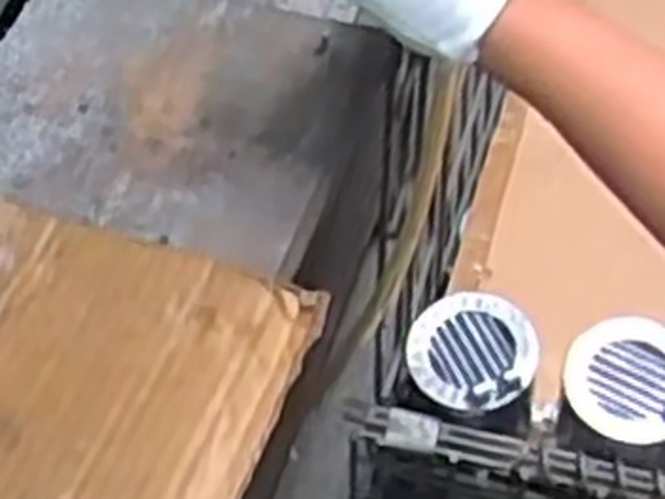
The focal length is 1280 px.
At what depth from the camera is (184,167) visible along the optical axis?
2.008 feet

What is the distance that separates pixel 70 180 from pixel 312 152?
120 millimetres

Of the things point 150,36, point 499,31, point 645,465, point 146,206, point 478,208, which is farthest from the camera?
point 478,208

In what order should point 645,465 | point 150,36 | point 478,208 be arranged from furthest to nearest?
point 478,208, point 645,465, point 150,36

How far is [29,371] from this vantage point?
1.812 ft

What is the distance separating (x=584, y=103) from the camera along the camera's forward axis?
1.675ft

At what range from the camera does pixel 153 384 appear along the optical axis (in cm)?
54.2

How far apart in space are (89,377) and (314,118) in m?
0.17

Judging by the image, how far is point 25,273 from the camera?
0.58m

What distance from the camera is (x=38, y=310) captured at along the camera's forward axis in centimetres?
56.7

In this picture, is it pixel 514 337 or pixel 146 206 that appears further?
pixel 514 337

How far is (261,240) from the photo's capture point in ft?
1.92

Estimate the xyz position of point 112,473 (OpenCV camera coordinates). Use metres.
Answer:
(-0.089, 0.091, 0.516)

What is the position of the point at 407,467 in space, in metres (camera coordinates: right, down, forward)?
(0.053, 0.155, 0.908)

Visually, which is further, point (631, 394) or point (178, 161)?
point (631, 394)

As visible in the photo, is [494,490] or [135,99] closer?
[135,99]

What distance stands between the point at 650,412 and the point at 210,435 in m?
0.40

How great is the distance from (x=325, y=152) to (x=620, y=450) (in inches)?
13.50

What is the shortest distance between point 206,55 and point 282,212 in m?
0.11

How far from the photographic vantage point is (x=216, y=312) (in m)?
0.55

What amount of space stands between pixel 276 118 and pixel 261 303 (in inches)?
4.60

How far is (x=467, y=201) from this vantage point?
1.04m

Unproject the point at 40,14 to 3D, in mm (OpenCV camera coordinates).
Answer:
(-158, -127, 686)
